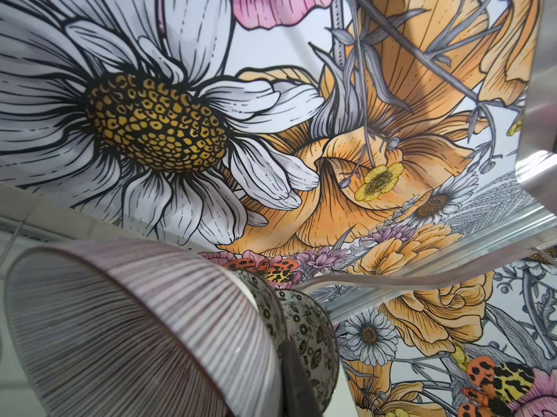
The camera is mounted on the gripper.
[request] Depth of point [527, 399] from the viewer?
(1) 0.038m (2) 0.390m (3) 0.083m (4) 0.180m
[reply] (2) 0.390m
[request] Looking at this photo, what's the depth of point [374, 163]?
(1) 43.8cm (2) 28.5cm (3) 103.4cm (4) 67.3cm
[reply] (2) 28.5cm
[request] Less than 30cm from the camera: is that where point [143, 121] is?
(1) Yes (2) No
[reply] (1) Yes
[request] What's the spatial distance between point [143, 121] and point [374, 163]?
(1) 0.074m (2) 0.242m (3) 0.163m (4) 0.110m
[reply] (2) 0.242m
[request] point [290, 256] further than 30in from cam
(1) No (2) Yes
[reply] (1) No
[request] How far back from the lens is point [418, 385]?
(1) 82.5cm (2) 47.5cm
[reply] (2) 47.5cm
